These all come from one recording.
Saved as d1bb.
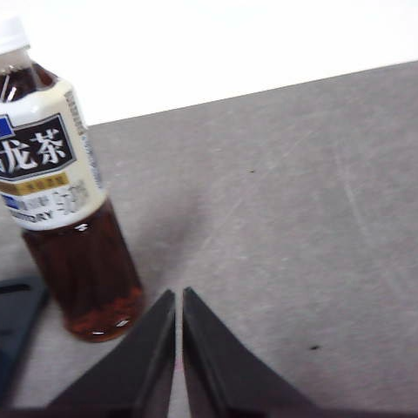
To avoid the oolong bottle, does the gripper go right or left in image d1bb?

right

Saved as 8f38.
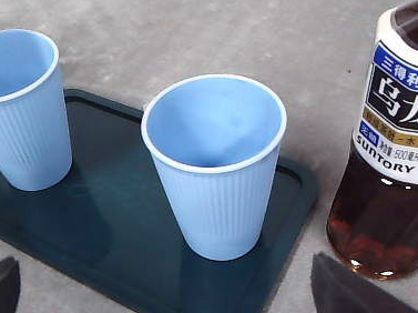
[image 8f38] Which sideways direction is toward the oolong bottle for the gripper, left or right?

right

